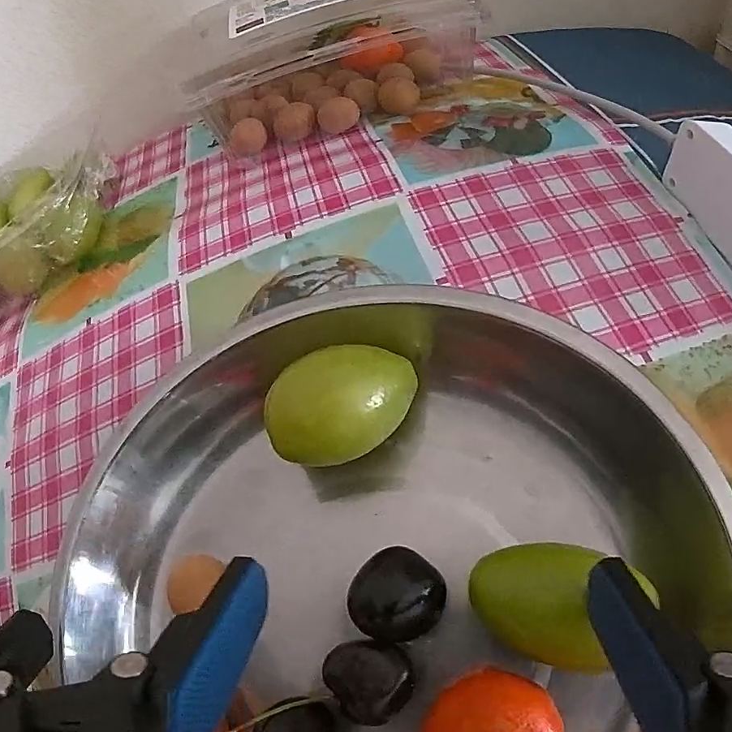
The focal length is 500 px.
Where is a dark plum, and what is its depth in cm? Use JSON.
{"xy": [396, 598], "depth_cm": 13.7}
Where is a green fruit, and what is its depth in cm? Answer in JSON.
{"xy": [527, 591], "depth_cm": 12.8}
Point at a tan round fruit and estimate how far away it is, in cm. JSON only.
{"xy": [198, 572], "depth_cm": 15.0}
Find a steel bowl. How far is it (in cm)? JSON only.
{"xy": [531, 433], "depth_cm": 17.2}
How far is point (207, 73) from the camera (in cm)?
19.2
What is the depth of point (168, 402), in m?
0.16
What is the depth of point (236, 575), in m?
0.10
